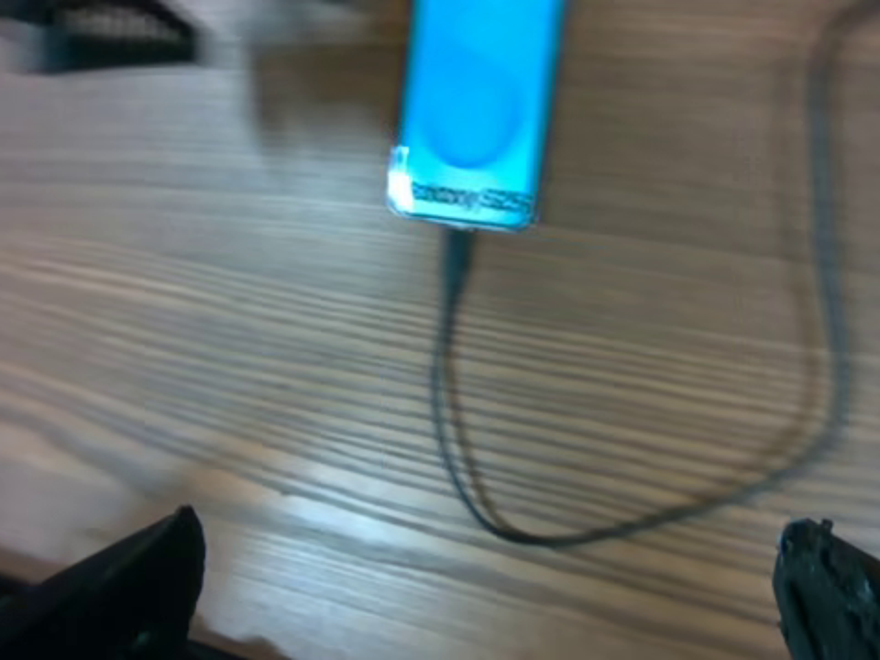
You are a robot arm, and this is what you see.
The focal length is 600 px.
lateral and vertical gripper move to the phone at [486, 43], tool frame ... left by 4 mm / up by 77 mm
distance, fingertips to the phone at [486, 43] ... 240 mm
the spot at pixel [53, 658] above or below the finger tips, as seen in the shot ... below
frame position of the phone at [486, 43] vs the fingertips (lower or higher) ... higher
